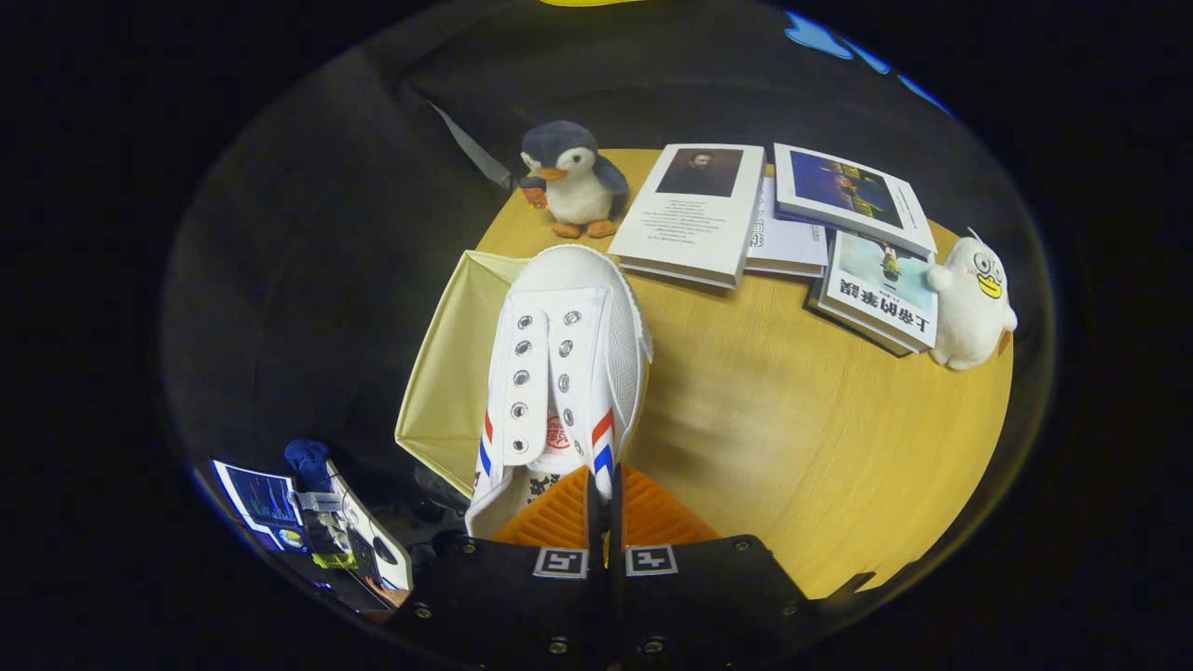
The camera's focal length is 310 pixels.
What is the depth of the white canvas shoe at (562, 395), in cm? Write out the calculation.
True size: about 7.6 cm
Edges: (487, 385), (639, 407)
Apparent size = sqrt((639 - 487)^2 + (407 - 385)^2) = 154 px
Depth = focal length * true size / apparent size = 310 * 7.6 / 154 = 15.3 cm
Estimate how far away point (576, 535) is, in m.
0.080
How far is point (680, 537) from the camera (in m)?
0.076
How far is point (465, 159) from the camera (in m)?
0.765
